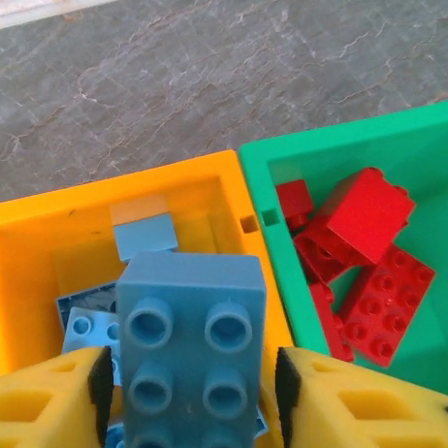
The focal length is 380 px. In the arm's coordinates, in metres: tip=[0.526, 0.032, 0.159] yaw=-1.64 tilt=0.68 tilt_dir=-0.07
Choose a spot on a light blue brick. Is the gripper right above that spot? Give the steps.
Light blue brick: pixel (191, 308)
Where the gripper would land: (195, 365)
Gap right in the picture ≈ -0.001 m
Gap up in the picture ≈ 0.014 m
Picture right, in the arm's axes = (cos(yaw), sin(yaw)) = (cos(-1.64), sin(-1.64)) = (-0.069, -0.998)
Picture up, in the arm's axes = (-sin(yaw), cos(yaw)) = (0.998, -0.069)
Move = gap right * picture right + gap up * picture up = -0.001 * (-0.069, -0.998) + 0.014 * (0.998, -0.069) = (0.014, 0.000) m
Target = tip + move = (0.526, 0.032) + (0.014, 0.000) = (0.540, 0.032) m
Distance to move = sqrt(0.014^2 + 0.000^2) = 0.014 m
Lined up (within 0.02 m)? 0.014 < 0.02, so yes
